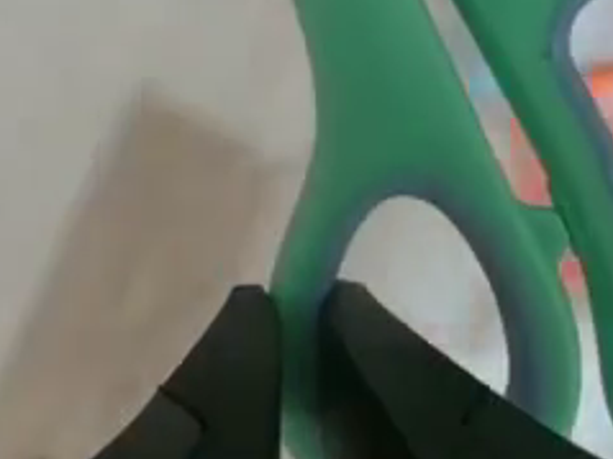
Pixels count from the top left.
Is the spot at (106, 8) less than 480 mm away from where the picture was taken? Yes.
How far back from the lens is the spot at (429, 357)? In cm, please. 8.5 cm.
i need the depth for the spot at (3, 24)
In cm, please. 18.6 cm.
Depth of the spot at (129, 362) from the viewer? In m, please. 0.214 m.
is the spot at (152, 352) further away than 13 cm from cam Yes.
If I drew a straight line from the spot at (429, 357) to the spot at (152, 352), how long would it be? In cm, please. 14.3 cm.
